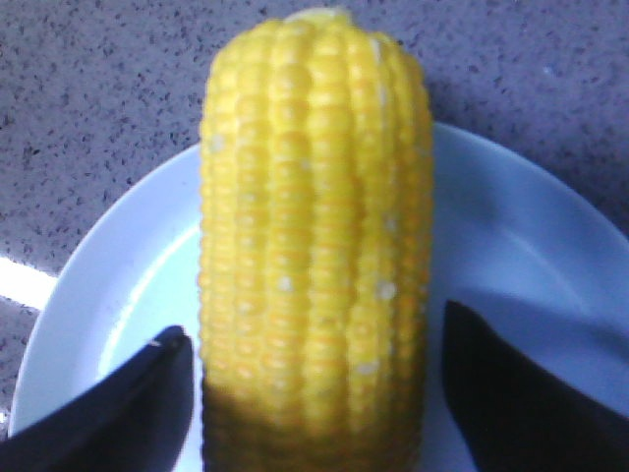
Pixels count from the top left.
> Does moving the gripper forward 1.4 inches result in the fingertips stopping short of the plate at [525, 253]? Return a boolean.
False
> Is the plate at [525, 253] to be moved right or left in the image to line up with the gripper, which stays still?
Left
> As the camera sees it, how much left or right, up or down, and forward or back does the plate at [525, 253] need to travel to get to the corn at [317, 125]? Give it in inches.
2.2 inches left, then 1.0 inches up, then 1.6 inches back
